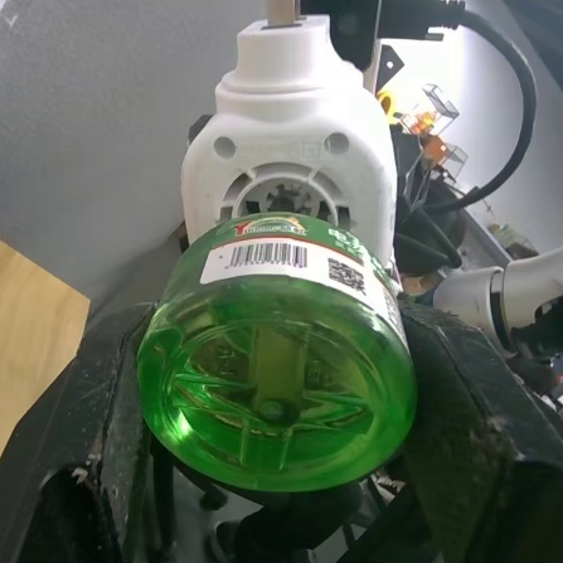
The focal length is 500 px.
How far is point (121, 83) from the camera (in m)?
0.71
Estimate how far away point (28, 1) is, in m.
0.62
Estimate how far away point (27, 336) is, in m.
0.47
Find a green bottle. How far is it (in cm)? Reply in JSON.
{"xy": [276, 382], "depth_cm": 7.8}
